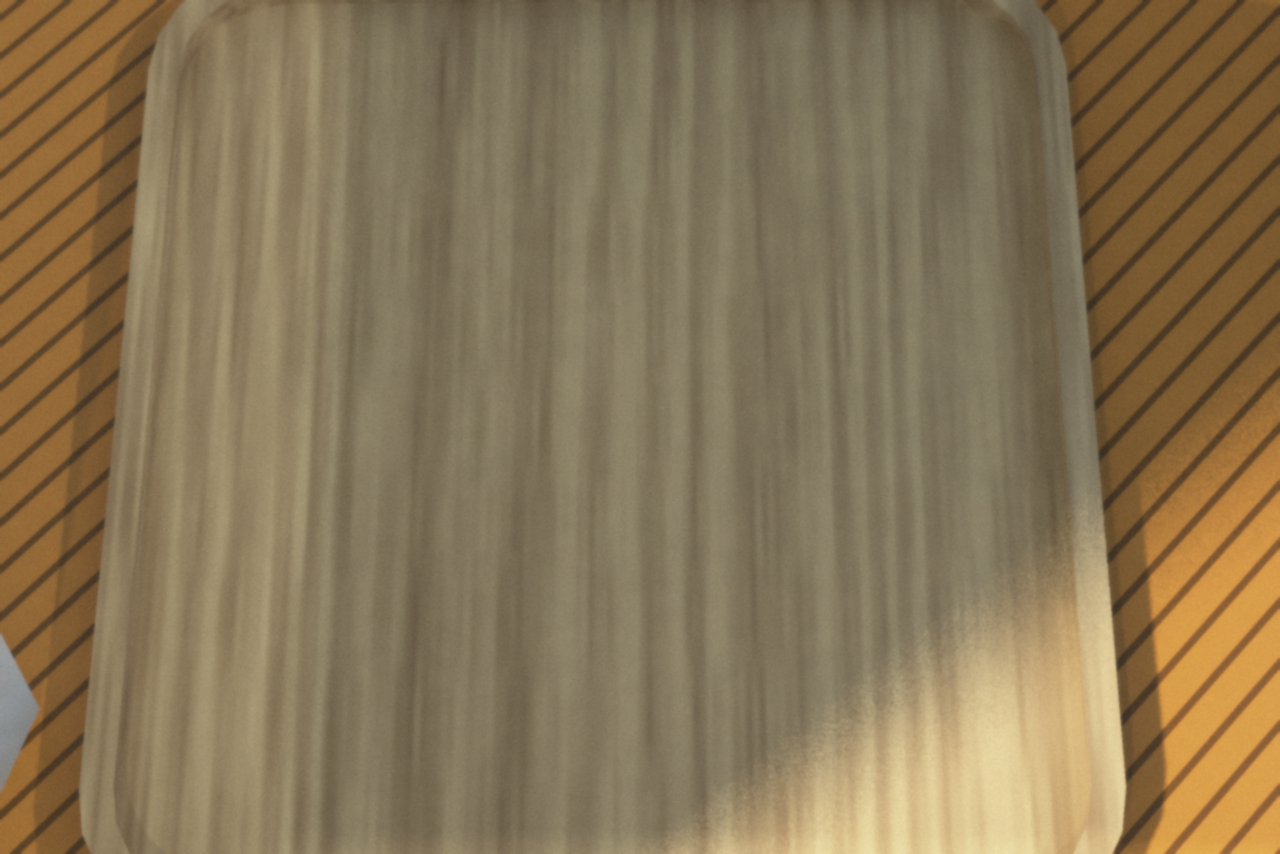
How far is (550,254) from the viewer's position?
27.07 inches

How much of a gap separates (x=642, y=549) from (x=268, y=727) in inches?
3.69

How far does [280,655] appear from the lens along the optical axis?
25.18 inches

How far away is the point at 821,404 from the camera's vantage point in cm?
66.8

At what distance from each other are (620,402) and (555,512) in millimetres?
32

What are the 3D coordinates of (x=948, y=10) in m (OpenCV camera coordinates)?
(0.078, -0.105, 0.720)

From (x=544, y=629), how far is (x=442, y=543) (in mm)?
32

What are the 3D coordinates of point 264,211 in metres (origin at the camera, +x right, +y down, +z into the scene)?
(-0.092, -0.053, 0.694)

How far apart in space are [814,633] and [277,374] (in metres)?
0.142

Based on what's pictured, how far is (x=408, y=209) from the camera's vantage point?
69.4cm

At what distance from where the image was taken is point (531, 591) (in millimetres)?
646

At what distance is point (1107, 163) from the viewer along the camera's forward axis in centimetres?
70.2

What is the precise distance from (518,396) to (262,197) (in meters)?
0.084

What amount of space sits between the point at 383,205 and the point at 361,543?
3.59 inches

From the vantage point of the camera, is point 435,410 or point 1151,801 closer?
point 1151,801

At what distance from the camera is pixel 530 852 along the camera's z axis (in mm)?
618

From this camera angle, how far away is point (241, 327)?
26.72 inches

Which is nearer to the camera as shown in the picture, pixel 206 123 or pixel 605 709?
pixel 605 709

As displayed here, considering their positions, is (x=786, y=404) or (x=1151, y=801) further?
(x=786, y=404)

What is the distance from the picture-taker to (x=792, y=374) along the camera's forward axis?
67.2 cm

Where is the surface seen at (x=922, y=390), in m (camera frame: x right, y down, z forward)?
(0.066, -0.009, 0.670)
